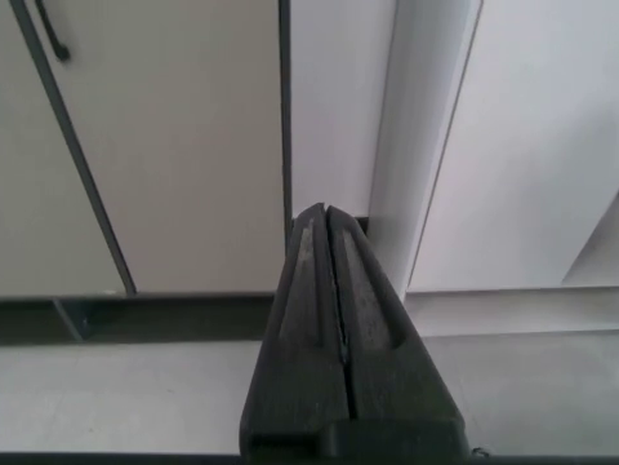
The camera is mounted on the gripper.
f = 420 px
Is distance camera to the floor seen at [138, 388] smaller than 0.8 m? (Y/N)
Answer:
Y.
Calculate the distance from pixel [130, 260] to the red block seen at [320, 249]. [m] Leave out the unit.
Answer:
Red block not visible.
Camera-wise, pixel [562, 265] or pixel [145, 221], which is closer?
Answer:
pixel [145, 221]
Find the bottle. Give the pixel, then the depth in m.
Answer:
Not in view.
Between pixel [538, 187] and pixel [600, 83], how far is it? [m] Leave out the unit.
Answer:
0.136
